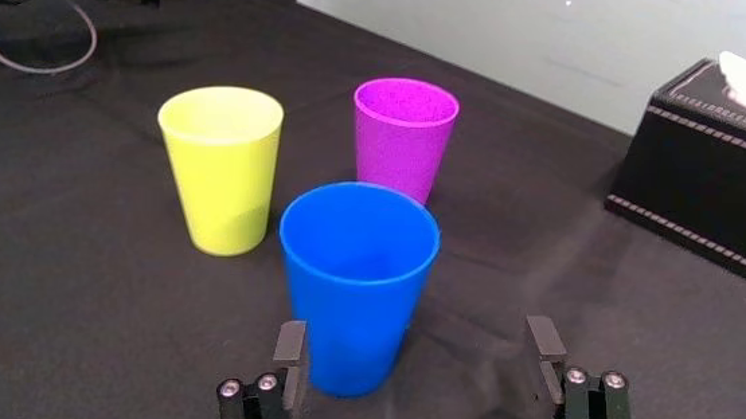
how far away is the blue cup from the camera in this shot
25.2 centimeters
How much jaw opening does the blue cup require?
5.4 centimeters
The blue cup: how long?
9.0 centimeters
